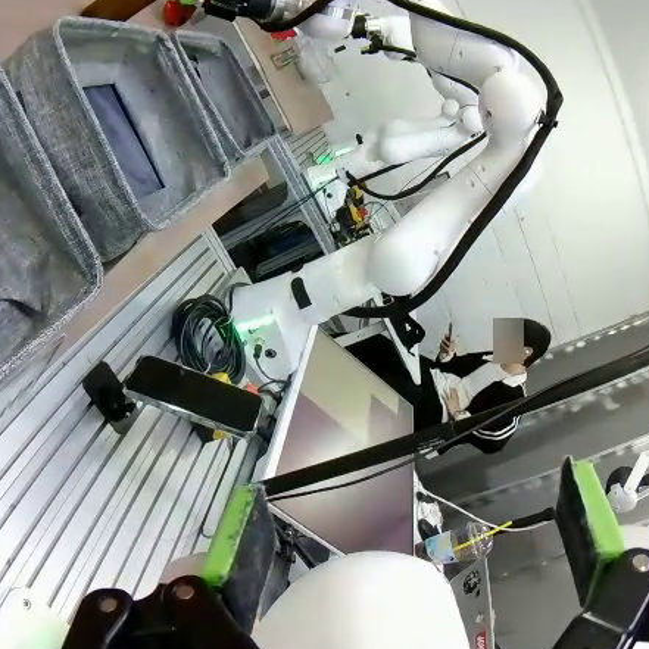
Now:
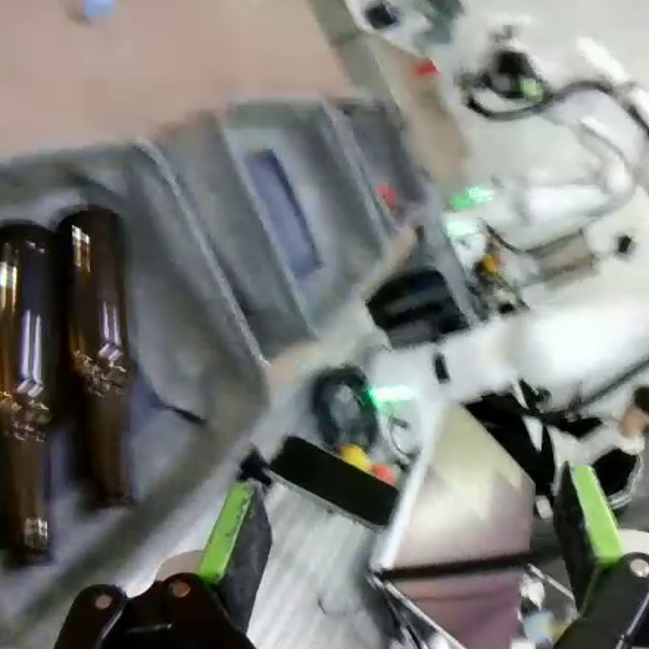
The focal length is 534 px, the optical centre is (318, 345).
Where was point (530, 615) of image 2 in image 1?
[430, 537]
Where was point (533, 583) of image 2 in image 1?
[429, 507]
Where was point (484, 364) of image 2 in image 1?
[344, 283]
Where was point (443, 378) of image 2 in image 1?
[304, 303]
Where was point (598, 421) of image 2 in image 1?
[478, 358]
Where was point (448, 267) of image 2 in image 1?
[312, 218]
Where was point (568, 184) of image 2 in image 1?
[426, 126]
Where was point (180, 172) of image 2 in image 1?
[17, 87]
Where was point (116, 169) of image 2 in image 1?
out of view
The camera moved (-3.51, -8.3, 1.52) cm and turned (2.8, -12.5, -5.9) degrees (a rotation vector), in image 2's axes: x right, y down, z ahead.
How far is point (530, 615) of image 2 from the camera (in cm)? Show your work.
Match in image 1: (430, 537)
Lens distortion: too large to triangulate
Depth by eye ≈ 112.8 cm
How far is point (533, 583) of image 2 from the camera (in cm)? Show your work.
Match in image 1: (429, 507)
Lens distortion: too large to triangulate
Depth by eye ≈ 123.3 cm
